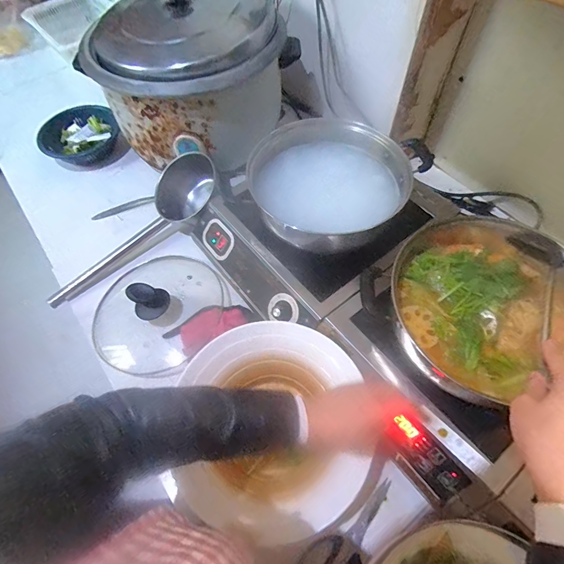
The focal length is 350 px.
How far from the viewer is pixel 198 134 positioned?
2.540ft

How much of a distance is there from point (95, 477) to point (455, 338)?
1.573ft

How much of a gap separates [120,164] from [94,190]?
0.13 meters

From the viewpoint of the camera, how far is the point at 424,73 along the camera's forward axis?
0.74 meters

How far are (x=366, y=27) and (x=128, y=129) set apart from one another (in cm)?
58.7

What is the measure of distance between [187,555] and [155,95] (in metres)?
0.74

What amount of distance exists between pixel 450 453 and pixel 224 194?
0.58 metres

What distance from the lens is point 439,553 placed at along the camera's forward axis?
43.6 cm

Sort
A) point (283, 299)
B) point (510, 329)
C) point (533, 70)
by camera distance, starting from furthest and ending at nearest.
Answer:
point (533, 70)
point (283, 299)
point (510, 329)

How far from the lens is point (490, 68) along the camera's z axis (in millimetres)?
742

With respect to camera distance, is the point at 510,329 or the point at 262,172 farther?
the point at 262,172

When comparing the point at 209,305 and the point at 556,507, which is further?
the point at 209,305

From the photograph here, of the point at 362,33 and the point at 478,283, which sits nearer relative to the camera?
the point at 478,283

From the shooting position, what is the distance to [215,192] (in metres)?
0.72

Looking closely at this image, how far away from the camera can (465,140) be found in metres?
0.86

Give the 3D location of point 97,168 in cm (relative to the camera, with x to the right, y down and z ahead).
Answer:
(-50.9, -31.4, 97.8)

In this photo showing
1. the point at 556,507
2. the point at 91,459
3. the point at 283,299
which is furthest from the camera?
the point at 283,299

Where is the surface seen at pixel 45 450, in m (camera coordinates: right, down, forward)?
(-0.220, 0.157, 0.329)

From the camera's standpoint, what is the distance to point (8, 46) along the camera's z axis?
4.972 ft

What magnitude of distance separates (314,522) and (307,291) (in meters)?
0.34

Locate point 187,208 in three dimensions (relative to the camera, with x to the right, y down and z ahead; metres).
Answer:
(-0.229, -0.179, 0.858)

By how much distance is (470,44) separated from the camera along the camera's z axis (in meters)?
0.72

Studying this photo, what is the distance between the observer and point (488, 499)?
463 mm
